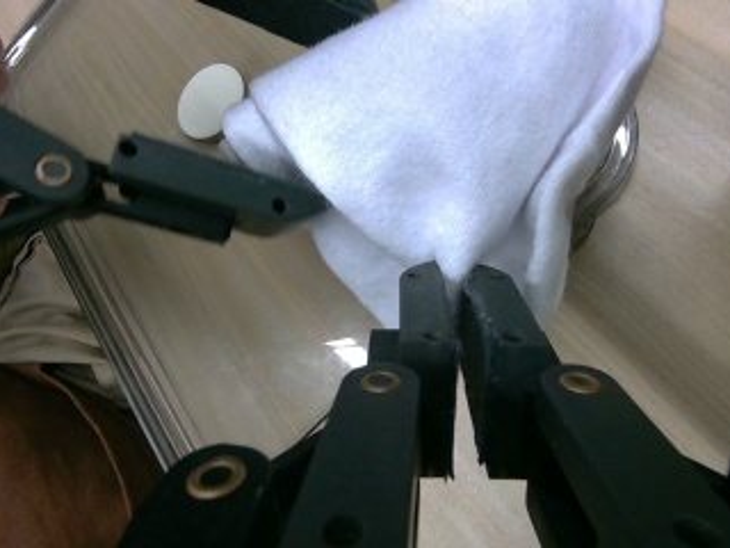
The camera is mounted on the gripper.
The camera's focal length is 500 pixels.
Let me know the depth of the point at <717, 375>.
Looks like 4.9 inches.
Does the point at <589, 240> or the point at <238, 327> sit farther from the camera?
I think the point at <238, 327>.
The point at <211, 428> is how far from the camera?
7.5 inches from the camera.
